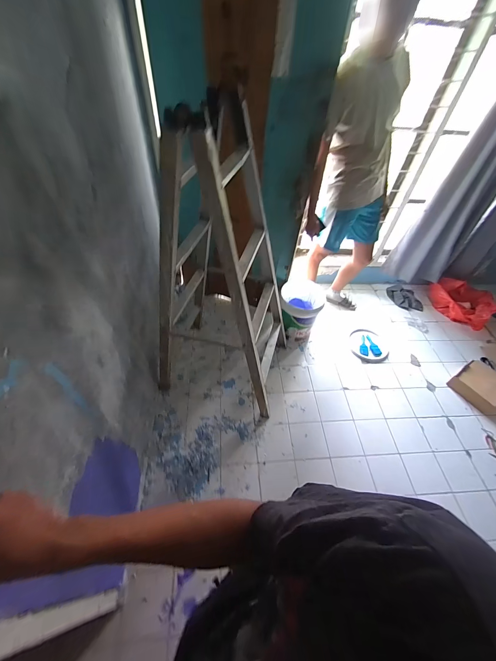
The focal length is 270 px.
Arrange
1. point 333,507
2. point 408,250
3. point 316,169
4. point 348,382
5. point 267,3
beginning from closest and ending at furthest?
1. point 333,507
2. point 267,3
3. point 316,169
4. point 348,382
5. point 408,250

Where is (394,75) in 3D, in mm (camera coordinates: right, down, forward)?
(643, -1120, 1171)

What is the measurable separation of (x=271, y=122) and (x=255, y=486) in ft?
6.122

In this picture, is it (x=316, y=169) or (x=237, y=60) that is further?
(x=316, y=169)

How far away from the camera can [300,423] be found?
163.4 cm

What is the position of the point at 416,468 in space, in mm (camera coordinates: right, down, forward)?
(957, 787, 1517)

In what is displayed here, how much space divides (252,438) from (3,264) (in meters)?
1.386

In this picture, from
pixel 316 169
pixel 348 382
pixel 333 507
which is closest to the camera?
pixel 333 507

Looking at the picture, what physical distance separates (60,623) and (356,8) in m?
2.799

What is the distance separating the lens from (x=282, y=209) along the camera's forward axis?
1.590 meters

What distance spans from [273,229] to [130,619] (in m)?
2.042

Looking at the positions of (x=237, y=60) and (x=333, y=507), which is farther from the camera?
(x=237, y=60)

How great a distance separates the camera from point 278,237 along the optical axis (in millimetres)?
1723

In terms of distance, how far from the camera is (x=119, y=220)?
110.0 centimetres

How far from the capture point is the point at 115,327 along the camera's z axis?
1.063 metres

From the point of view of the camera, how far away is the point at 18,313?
1.793ft

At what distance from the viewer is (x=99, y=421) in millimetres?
912

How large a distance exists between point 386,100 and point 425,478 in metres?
1.938

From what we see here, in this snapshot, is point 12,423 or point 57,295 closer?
point 12,423

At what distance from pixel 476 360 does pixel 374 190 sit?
1475 millimetres

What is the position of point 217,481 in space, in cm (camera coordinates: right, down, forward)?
(-16.5, 80.8, 142.3)

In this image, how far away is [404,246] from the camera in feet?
7.427

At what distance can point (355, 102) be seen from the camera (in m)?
1.201
